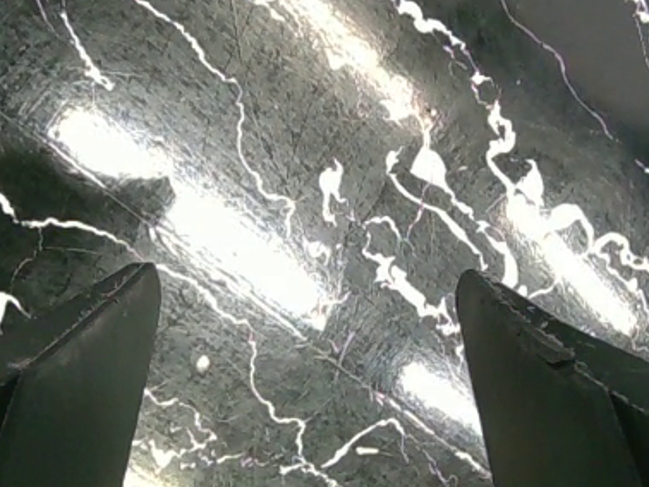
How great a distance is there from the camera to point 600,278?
351 mm

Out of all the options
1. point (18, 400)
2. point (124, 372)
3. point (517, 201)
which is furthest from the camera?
point (517, 201)

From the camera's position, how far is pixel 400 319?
29.1 centimetres

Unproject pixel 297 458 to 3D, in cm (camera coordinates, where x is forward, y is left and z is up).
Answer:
(27.7, 1.1, -8.7)

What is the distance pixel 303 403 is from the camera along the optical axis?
0.273 meters

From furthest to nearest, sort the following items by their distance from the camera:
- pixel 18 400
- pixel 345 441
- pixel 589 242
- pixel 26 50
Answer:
1. pixel 589 242
2. pixel 345 441
3. pixel 26 50
4. pixel 18 400

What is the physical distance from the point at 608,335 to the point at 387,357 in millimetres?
144

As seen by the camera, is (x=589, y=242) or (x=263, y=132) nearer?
(x=263, y=132)

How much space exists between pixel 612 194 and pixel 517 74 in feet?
0.299

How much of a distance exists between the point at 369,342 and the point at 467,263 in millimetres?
59

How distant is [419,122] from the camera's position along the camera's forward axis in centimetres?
27.8

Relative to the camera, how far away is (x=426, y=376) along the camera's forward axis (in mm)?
303

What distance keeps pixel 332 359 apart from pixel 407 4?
147 millimetres

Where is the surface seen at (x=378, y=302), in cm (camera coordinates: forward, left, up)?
(28.3, -2.3, -2.4)

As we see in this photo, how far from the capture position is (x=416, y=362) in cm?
29.9

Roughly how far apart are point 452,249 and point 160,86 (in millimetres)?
146

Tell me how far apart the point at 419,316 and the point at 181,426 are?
0.111 metres

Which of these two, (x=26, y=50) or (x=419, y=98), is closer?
(x=26, y=50)

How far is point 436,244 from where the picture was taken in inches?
11.56

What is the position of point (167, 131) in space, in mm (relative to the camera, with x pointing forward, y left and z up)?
(227, 54, 39)

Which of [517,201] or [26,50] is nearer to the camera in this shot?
[26,50]

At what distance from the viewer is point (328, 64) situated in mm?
253

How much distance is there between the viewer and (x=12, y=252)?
210 mm
